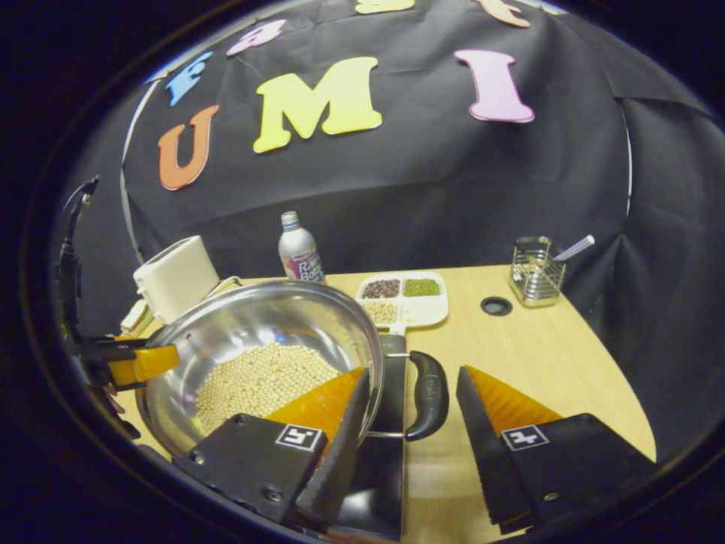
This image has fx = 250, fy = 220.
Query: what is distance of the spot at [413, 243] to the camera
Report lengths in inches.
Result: 23.2 in
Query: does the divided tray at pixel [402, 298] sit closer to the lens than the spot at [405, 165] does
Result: yes
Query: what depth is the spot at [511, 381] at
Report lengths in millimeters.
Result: 207 mm
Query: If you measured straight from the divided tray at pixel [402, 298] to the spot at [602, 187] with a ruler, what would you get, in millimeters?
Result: 650 mm
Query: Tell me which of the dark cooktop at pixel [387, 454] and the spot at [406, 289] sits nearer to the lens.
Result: the dark cooktop at pixel [387, 454]
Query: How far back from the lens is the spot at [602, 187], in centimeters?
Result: 36.3 cm
